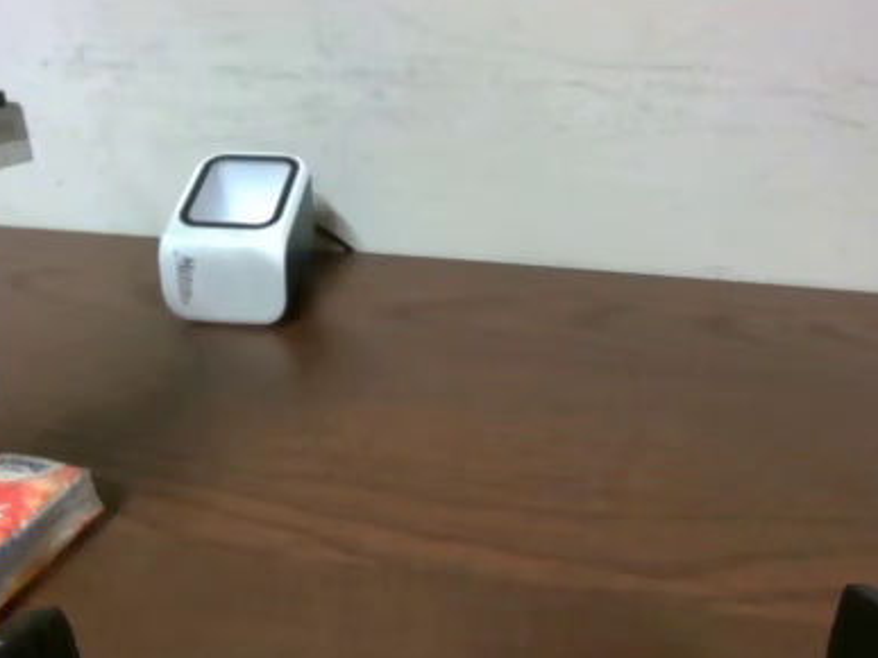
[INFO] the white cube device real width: 0.104 meters.
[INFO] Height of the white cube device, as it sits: 0.085 meters.
